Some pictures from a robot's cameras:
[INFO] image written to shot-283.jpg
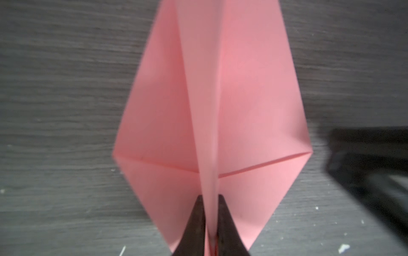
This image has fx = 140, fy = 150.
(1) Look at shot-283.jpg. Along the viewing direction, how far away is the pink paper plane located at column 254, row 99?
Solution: About 94 mm.
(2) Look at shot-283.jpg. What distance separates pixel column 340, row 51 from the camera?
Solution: About 102 mm.
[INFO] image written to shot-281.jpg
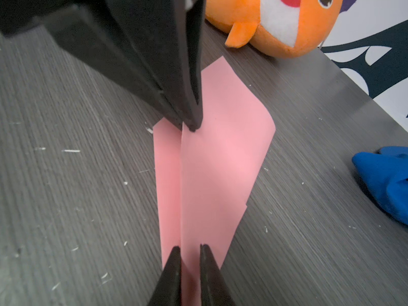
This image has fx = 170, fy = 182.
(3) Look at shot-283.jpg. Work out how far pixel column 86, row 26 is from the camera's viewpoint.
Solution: About 82 mm.
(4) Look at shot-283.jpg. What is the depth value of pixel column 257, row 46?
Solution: About 90 mm.
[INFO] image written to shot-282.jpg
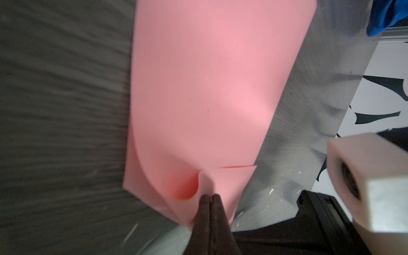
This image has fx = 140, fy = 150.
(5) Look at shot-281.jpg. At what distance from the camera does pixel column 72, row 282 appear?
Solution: About 83 mm.
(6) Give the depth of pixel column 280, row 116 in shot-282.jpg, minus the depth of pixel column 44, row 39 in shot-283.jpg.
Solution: 53 mm.
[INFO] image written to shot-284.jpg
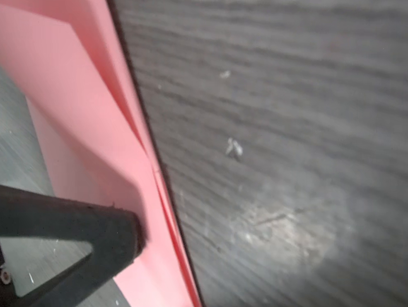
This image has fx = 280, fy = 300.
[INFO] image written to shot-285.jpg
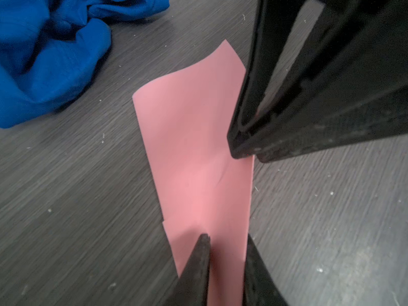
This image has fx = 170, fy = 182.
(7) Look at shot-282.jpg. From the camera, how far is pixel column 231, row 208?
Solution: About 125 mm.
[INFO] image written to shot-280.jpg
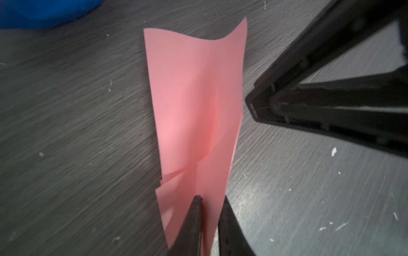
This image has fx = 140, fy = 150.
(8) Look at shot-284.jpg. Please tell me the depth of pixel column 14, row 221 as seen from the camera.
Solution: About 77 mm.
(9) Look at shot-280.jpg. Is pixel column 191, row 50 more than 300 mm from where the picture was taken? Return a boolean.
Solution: False
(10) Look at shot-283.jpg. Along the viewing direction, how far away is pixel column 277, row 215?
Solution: About 113 mm.
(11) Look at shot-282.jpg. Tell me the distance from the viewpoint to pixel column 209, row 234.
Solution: About 64 mm.
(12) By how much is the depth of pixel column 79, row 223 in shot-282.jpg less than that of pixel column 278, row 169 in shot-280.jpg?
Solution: 90 mm.
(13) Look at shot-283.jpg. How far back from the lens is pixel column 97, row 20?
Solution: About 83 mm.
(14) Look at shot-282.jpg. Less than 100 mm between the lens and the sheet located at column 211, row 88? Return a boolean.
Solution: True
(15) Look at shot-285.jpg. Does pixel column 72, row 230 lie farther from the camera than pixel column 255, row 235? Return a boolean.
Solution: True
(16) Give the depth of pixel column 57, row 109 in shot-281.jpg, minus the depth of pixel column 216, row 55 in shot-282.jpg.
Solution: 61 mm.
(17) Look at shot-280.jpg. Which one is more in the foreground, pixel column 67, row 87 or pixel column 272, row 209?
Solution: Pixel column 67, row 87.
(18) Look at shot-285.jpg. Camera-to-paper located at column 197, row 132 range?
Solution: About 143 mm.
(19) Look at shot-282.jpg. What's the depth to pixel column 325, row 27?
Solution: About 138 mm.
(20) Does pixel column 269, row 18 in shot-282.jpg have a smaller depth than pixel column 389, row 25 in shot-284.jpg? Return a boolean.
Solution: False
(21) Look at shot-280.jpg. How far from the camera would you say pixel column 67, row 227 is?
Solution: About 88 mm.
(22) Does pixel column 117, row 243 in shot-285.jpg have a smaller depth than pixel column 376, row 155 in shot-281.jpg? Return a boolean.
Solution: True
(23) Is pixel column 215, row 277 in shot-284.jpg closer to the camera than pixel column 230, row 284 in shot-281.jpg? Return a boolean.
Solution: True
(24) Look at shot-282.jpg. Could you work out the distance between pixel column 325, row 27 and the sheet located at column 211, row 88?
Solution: About 151 mm.
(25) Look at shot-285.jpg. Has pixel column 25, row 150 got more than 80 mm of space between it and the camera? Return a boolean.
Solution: True
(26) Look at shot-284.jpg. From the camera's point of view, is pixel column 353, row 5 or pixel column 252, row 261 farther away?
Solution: Pixel column 252, row 261.
